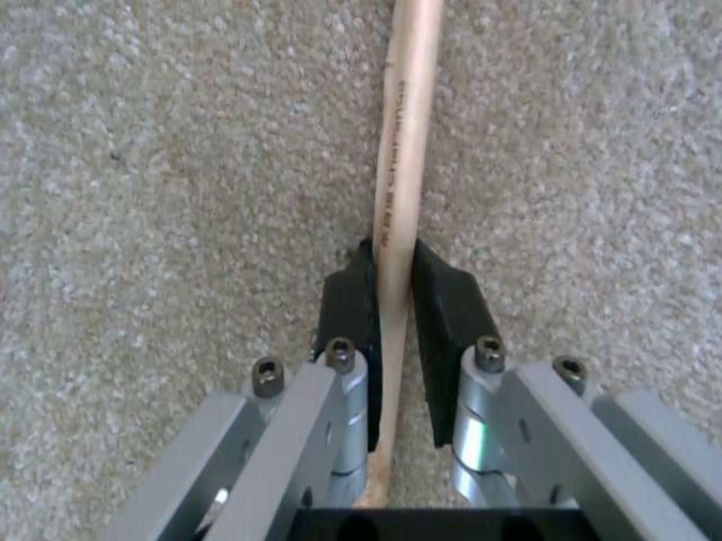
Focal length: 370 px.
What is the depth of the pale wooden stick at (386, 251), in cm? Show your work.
Actual size ≈ 1.3 cm
Edges: (372, 250), (413, 254)
Size in the image = √((413 - 372)² + (254 - 250)²) = 41 px
Distance from the camera = focal length × actual size / size in the image = 370 × 1.3 / 41 = 11.7 cm
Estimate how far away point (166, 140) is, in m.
0.124
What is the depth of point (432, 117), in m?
0.121
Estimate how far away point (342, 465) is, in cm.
8.7
